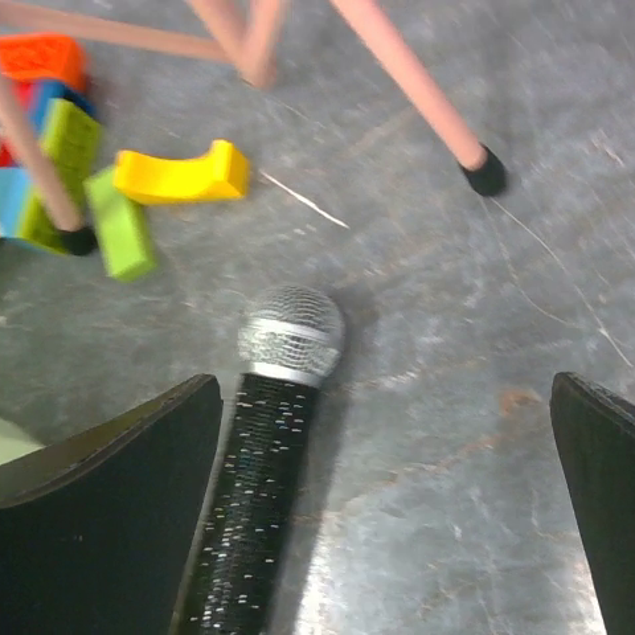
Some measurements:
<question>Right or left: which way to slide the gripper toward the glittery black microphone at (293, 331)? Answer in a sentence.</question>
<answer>Measured against the claw, the glittery black microphone at (293, 331) lies left.</answer>
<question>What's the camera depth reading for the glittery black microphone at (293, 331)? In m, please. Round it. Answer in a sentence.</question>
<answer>The estimated depth of the glittery black microphone at (293, 331) from the camera is 0.26 meters.</answer>
